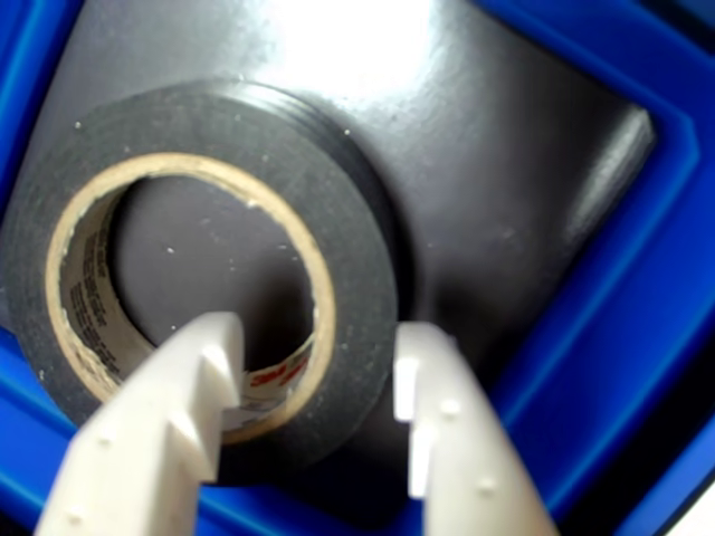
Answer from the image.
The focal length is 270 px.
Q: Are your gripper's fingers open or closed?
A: Open
Q: Estimate depth: pixel [420, 46]. (in millimetres) Return JSON.
A: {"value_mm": 106}
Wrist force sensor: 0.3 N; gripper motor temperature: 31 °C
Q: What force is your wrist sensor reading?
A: My wrist force sensor is reading 0.3 N.
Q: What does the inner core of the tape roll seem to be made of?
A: Cardboard
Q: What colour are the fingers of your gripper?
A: The gripper's fingers are white.
